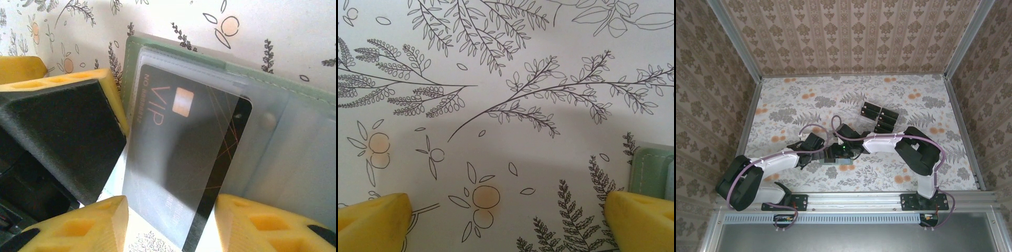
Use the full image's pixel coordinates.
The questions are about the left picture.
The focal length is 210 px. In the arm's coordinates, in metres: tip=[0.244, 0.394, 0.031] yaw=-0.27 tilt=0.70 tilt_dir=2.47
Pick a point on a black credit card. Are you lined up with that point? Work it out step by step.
Black credit card: at (178, 152)
Going straight down, the gripper lands at: (182, 196)
Gap right in the image ≈ 0.000 m
Gap up in the image ≈ 0.023 m
Image right, in the arm's axes = (cos(yaw), sin(yaw)) = (cos(-0.27), sin(-0.27)) = (0.964, -0.267)
Image up, in the arm's axes = (-sin(yaw), cos(yaw)) = (0.267, 0.964)
Move = gap right × image right + gap up × image up = 0.000 × (0.964, -0.267) + 0.023 × (0.267, 0.964) = (0.006, 0.022) m
Goal = tip + move = (0.244, 0.394) + (0.006, 0.022) = (0.250, 0.416) m
Distance to move = √(0.006² + 0.022²) = 0.023 m
Lined up (within 0.02 m)? 0.023 ≥ 0.02, so no
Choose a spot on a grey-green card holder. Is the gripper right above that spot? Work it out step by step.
Grey-green card holder: at (210, 58)
Going straight down, the gripper lands at: (182, 196)
Gap right in the image ≈ 0.011 m
Gap up in the image ≈ 0.064 m
Image right, in the arm's axes = (cos(yaw), sin(yaw)) = (cos(-0.27), sin(-0.27)) = (0.964, -0.267)
Image up, in the arm's axes = (-sin(yaw), cos(yaw)) = (0.267, 0.964)
Move = gap right × image right + gap up × image up = 0.011 × (0.964, -0.267) + 0.064 × (0.267, 0.964) = (0.028, 0.059) m
Goal = tip + move = (0.244, 0.394) + (0.028, 0.059) = (0.272, 0.453) m
Distance to move = √(0.028² + 0.059²) = 0.065 m
Lined up (within 0.02 m)? 0.065 ≥ 0.02, so no
